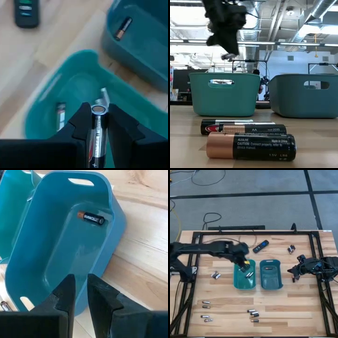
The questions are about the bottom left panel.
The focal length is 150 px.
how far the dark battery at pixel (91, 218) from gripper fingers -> 0.16 meters
